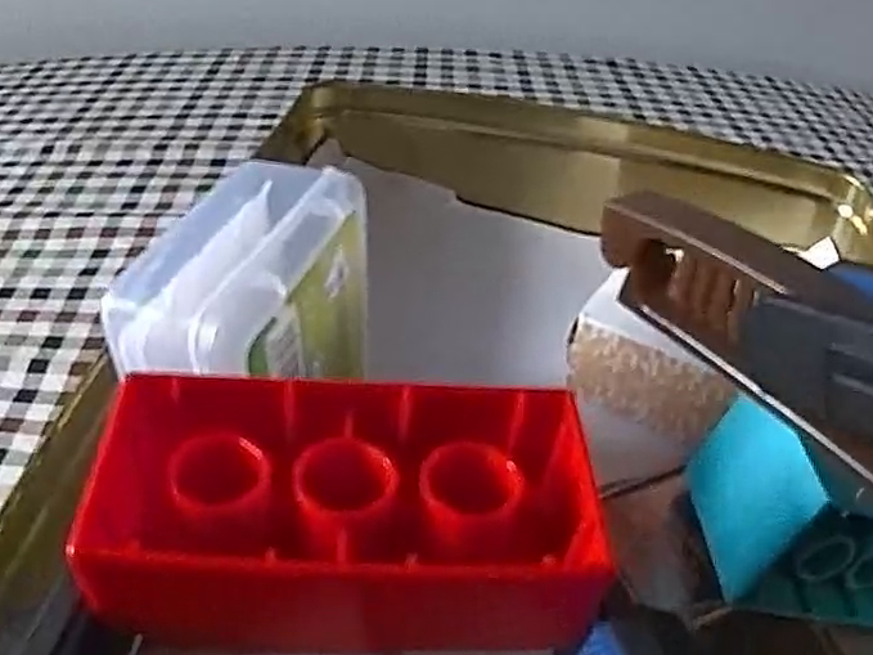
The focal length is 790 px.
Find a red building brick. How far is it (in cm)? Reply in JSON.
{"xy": [345, 521], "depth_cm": 8.9}
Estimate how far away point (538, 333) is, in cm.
22.7
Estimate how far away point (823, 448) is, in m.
0.110
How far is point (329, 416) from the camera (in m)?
0.103
